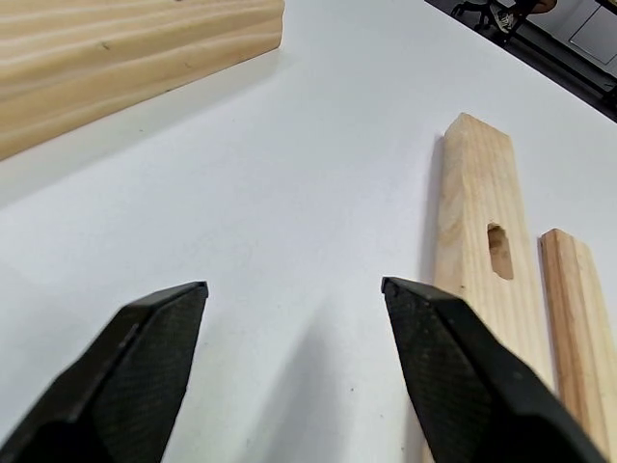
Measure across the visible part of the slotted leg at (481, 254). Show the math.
Actual size ≈ 5.7 cm
Edge pixels: (434, 261), (534, 247)
Size in the image = √((534 - 434)² + (261 - 247)²) = 101 px
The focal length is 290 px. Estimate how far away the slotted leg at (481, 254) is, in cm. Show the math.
Depth = focal length · actual size / size in the image = 290 · 5.7 / 101 = 16.4 cm
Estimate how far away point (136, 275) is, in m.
0.121
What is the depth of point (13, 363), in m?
0.096
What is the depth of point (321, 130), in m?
0.198
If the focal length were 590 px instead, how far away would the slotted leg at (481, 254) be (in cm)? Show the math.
Depth = focal length · actual size / size in the image = 590 · 5.7 / 101 = 33.3 cm
